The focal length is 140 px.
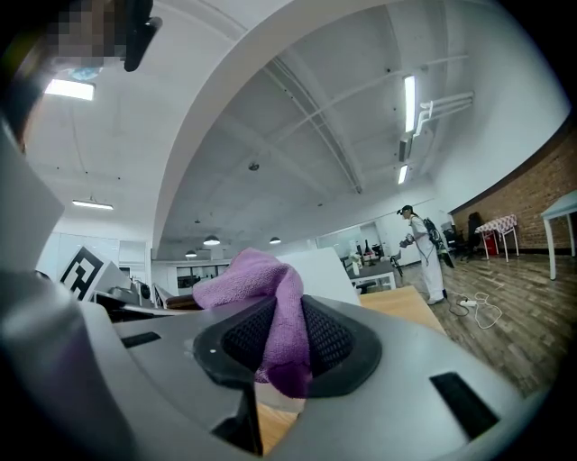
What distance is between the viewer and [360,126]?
2351 millimetres

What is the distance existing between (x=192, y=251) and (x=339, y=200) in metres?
7.396

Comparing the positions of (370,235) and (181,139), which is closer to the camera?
(181,139)

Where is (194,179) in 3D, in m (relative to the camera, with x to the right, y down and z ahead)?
(-2.571, -1.390, 3.190)

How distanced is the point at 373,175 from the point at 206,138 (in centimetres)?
526.1

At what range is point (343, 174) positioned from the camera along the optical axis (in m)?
4.256

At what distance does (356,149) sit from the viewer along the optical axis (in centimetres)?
306.2

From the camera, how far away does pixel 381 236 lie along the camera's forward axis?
16.469 feet

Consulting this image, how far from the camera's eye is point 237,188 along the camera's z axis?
13.440 feet

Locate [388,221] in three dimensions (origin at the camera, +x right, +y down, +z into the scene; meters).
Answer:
(4.147, -0.329, 4.851)

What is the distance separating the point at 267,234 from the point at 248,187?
3.552 metres

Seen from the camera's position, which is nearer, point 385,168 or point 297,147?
point 297,147

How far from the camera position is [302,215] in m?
6.682

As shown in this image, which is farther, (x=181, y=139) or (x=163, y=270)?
(x=163, y=270)

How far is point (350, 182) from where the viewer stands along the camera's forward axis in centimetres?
484.6

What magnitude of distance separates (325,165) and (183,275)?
26.379ft

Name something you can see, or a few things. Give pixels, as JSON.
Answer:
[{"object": "person", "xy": [423, 248]}]

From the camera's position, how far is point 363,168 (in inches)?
155.94
